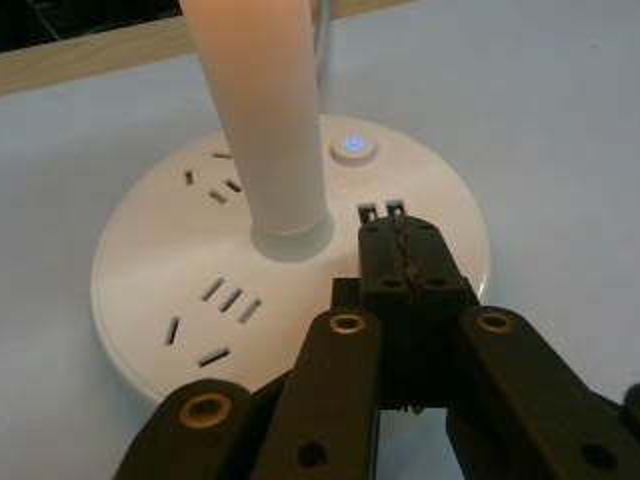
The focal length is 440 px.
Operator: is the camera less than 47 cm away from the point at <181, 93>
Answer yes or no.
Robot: yes
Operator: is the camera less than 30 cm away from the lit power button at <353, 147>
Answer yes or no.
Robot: yes
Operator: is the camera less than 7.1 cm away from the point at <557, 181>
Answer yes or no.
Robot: no
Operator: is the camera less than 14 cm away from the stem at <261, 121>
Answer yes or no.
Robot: yes
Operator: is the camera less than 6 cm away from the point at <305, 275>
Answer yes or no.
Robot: no
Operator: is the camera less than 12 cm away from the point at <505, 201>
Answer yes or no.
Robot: no
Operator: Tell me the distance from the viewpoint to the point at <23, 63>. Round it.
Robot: 29 cm
